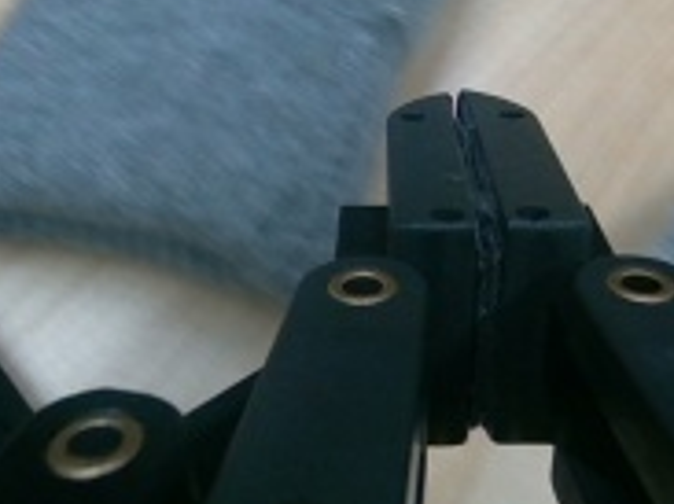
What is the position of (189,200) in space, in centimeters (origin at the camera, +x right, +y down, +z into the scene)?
(-2.6, -0.9, 14.5)

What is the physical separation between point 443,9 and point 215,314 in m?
0.093

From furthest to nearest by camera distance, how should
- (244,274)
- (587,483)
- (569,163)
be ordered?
(569,163) > (244,274) > (587,483)

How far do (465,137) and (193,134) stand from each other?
0.199 ft

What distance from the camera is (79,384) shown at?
163mm

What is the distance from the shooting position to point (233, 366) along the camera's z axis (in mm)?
164

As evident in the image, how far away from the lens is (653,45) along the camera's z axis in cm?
19.1

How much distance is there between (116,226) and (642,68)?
12.8 centimetres

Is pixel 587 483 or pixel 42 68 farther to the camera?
pixel 42 68

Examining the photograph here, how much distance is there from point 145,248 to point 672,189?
0.379ft

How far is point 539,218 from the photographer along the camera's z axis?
0.279ft

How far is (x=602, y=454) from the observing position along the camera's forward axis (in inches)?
2.91

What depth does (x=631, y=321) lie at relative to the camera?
7.0cm

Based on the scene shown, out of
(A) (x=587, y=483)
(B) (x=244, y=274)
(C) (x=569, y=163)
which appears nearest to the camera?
(A) (x=587, y=483)

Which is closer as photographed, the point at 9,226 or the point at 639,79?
the point at 9,226

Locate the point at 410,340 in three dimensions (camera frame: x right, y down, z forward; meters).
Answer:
(0.006, 0.008, 0.070)

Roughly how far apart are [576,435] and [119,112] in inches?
4.18

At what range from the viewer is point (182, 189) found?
0.146 meters

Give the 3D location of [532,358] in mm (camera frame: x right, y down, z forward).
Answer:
(21, 11, 84)

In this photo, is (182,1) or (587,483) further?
(182,1)

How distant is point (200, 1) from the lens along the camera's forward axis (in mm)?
157

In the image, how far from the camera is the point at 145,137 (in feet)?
0.488

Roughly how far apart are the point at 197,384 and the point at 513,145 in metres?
0.090
